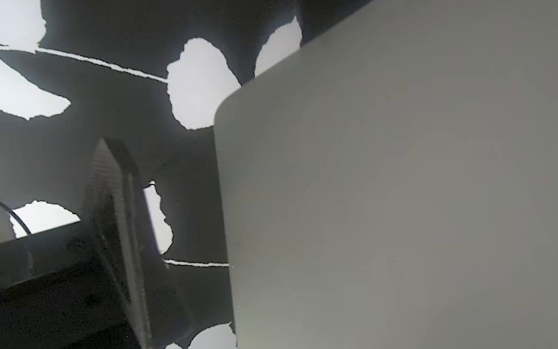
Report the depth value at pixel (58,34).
about 0.499 meters
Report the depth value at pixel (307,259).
about 0.146 meters
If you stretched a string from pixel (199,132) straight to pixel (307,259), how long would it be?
about 0.442 meters
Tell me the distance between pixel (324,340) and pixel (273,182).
about 0.061 meters
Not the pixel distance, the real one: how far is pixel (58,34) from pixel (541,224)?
about 0.512 meters
